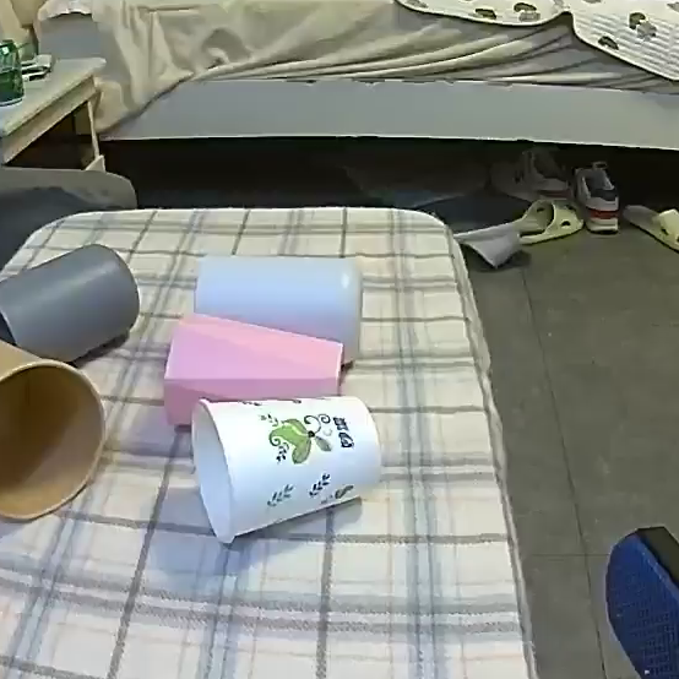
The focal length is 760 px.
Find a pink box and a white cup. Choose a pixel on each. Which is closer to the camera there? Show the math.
Pink box: pixel (218, 360), depth ≈ 42.1 cm
White cup: pixel (266, 460), depth ≈ 34.5 cm
Depths: 34.5 < 42.1
Closer to the camera: white cup
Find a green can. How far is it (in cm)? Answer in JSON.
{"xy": [0, 61], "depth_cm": 124.7}
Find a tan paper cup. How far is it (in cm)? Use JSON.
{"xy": [21, 422], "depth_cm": 44.7}
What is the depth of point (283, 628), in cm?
32.6
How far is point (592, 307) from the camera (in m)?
1.504
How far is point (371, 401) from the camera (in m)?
0.469
